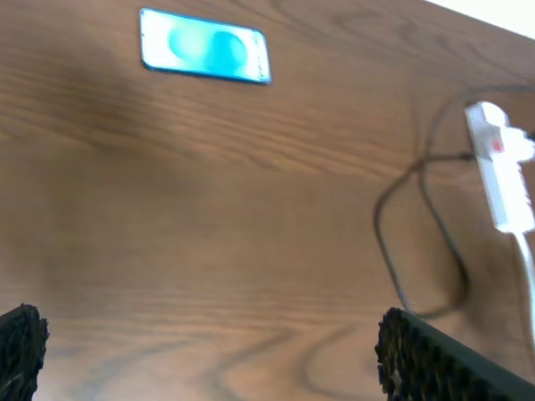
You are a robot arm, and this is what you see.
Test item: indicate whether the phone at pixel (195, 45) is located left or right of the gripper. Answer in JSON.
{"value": "left"}
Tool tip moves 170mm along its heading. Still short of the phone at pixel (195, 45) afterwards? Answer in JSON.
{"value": true}
